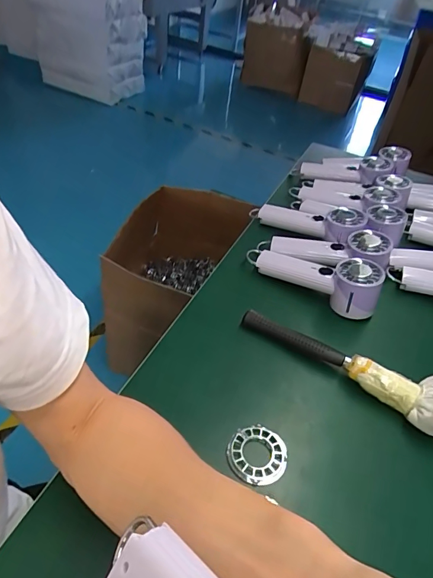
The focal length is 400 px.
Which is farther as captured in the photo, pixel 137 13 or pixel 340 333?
pixel 137 13

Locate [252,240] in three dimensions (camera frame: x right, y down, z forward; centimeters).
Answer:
(5.8, -7.8, 64.5)

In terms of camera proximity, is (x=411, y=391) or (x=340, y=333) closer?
(x=411, y=391)

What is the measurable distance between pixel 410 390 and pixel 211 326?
0.800 feet

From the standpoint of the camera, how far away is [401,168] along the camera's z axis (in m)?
0.843

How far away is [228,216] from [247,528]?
1.123m

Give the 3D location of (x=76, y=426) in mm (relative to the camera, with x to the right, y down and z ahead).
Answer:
(-107, 105, 306)

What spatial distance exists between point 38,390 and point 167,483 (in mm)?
113

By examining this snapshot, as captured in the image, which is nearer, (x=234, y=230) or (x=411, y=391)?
(x=411, y=391)

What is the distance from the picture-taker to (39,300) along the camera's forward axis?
0.275 m

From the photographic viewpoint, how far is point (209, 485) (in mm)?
231

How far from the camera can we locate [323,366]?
48.9 centimetres

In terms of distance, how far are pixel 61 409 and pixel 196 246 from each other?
3.520 ft

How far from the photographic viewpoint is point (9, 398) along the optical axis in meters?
0.275

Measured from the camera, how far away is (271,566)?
0.554 ft

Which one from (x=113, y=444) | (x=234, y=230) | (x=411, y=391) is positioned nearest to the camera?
(x=113, y=444)

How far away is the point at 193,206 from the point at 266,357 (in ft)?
2.782

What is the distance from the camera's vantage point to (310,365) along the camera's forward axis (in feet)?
1.585

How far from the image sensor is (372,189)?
28.69 inches

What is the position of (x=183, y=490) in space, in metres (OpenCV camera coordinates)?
(-0.019, 0.116, 0.231)

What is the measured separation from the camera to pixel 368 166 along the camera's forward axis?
796mm

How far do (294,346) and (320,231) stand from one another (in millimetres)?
234

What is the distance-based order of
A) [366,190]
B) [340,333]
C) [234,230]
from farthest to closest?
1. [234,230]
2. [366,190]
3. [340,333]
